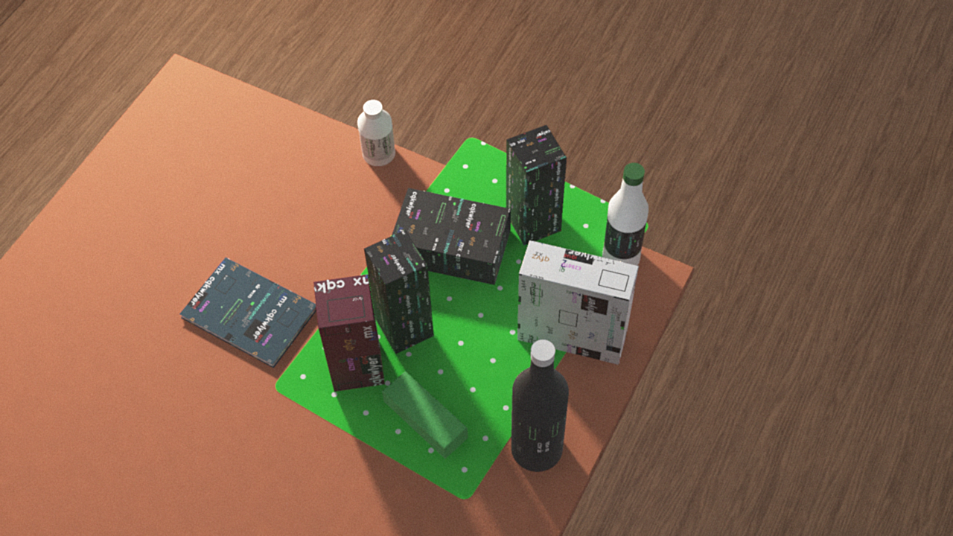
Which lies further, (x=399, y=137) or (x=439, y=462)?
(x=399, y=137)

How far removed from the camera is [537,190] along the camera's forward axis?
1902 mm

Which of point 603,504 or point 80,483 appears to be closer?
point 80,483

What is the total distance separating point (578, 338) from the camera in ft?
6.123

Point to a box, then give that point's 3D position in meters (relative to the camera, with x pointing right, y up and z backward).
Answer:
(400, 291), at (-0.108, -0.033, -1.775)

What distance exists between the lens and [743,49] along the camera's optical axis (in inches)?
134.16

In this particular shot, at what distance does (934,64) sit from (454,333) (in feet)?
6.632

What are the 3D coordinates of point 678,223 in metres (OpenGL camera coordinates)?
(0.502, 0.110, -3.109)

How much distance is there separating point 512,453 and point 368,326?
289 mm

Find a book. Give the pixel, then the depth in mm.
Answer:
(249,312), 1946 mm

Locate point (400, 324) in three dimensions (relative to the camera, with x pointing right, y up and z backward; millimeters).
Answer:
(-113, -83, -1849)

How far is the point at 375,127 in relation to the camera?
2.030 metres

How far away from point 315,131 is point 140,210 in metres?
0.322

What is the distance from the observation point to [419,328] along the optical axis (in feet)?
6.198

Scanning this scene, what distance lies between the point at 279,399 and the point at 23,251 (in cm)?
51.3

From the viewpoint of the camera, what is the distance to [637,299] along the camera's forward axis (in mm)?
1961

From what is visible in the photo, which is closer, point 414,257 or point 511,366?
point 414,257

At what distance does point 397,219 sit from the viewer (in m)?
1.972

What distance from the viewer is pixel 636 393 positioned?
2864mm
